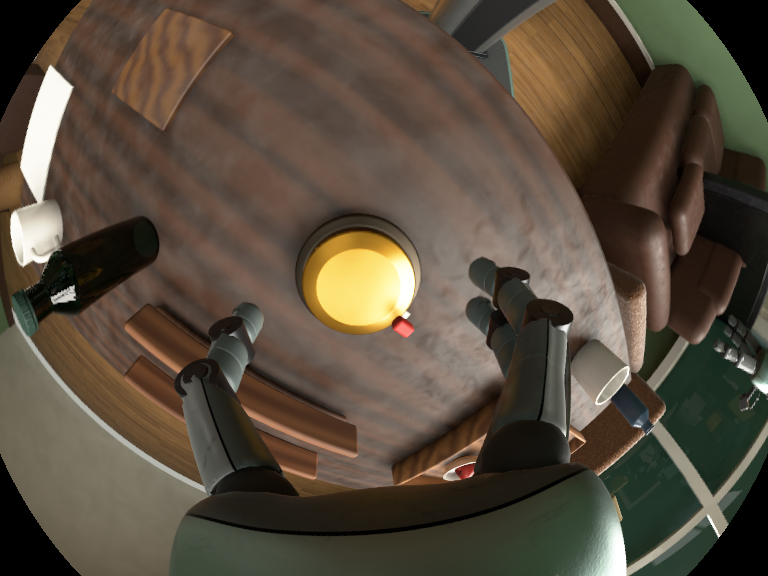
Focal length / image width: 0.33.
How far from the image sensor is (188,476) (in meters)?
2.028

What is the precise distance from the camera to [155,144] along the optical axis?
0.505ft

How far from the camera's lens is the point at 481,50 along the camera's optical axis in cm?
49.7

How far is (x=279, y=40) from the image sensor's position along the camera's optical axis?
13.5cm

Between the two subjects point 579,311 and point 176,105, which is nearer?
point 176,105

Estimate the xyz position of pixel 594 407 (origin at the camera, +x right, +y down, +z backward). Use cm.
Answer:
(59.9, 34.0, -48.2)

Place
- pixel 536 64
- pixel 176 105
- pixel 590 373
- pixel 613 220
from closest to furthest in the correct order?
pixel 176 105
pixel 590 373
pixel 613 220
pixel 536 64

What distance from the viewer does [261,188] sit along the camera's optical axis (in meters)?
0.197

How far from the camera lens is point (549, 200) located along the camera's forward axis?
228 millimetres

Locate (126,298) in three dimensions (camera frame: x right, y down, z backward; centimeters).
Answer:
(-35.4, 1.4, -21.7)

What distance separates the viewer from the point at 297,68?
0.502 ft

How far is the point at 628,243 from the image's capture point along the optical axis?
0.578 m

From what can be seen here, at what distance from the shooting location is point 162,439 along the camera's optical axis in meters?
1.609

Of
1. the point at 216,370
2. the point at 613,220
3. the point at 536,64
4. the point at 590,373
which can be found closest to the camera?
the point at 216,370

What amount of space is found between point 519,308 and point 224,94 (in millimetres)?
280

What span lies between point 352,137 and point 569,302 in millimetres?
346

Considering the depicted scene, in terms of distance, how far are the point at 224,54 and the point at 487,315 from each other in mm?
312

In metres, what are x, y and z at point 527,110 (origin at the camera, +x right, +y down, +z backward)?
(0.661, -0.818, -0.826)

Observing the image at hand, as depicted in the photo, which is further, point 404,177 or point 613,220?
point 613,220

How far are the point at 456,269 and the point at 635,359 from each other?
1186mm

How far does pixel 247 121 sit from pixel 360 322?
8.44 inches

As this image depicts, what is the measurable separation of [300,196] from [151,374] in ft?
0.975

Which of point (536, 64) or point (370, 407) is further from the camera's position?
point (536, 64)
